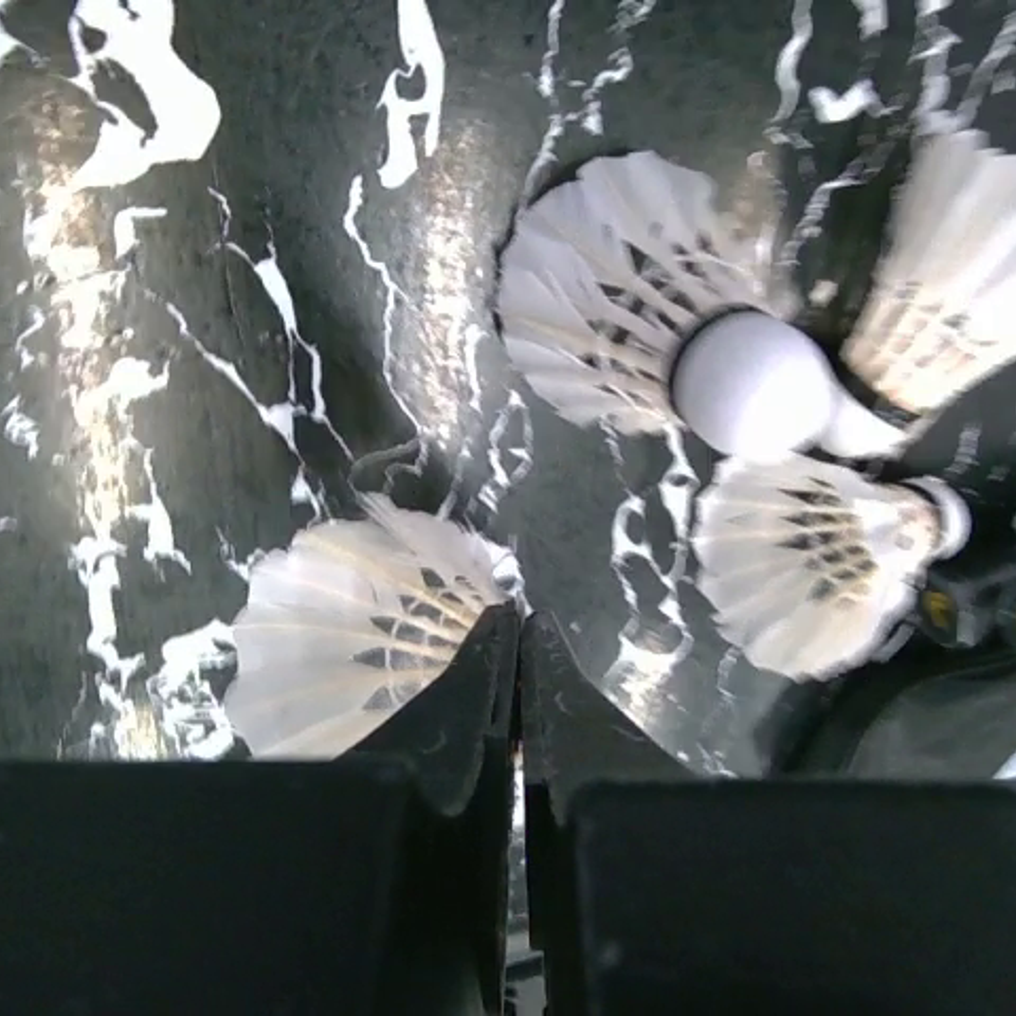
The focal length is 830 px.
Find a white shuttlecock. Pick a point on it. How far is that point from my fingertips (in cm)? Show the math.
Where the fingertips would meet: pixel (517, 623), depth ≈ 14.9 cm
White shuttlecock: pixel (813, 551), depth ≈ 24.2 cm
Ahead = object depth - fingertip depth = 24.2 - 14.9 = 9.3 cm
Right of the fingertips ≈ 8.6 cm
Down from the fingertips ≈ -0.9 cm
Straight-line distance = sqrt(ahead^2 + right^2 + down^2) = sqrt(9.3^2 + 8.6^2 + (-0.9)^2) = 12.7 cm
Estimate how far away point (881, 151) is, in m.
0.21
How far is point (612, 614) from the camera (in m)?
0.27
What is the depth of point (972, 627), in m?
0.28
